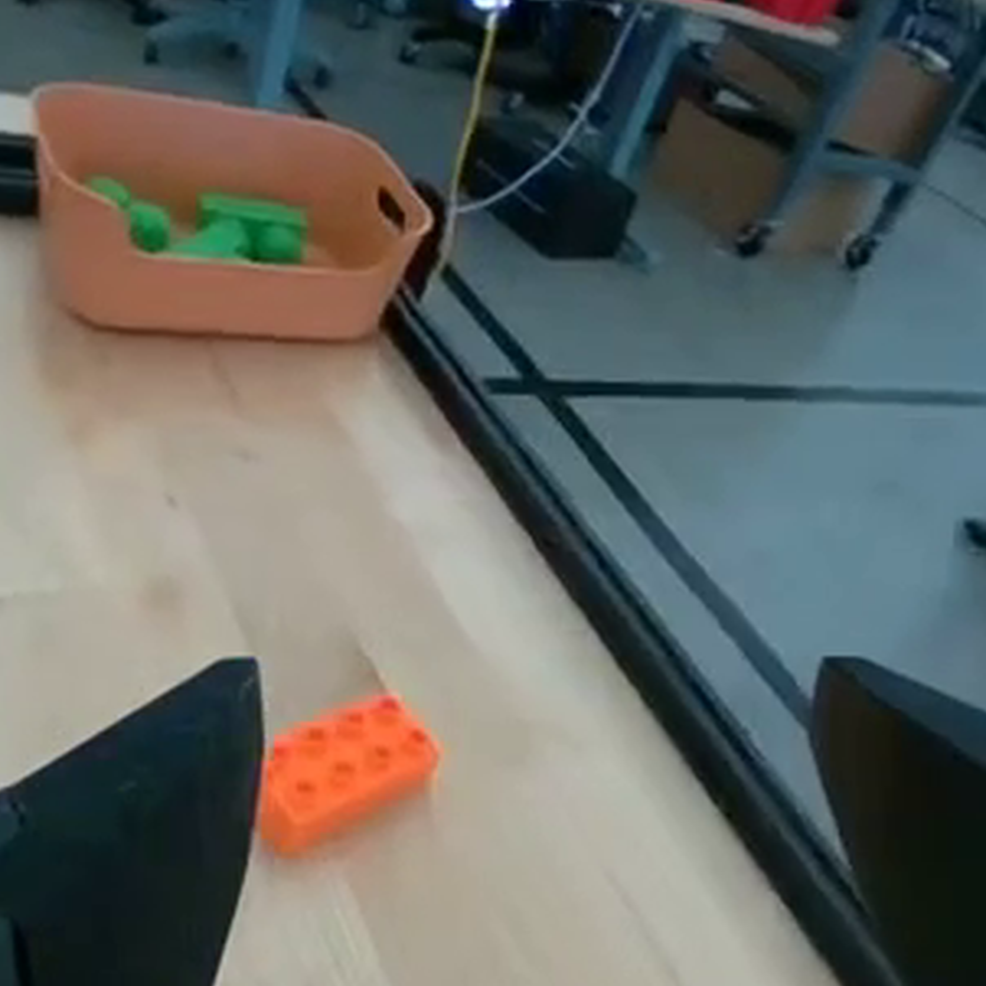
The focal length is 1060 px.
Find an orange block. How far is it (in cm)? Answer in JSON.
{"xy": [354, 759], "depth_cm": 35.2}
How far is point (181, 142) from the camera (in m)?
0.595
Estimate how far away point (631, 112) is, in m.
3.060
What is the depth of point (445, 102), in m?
3.551
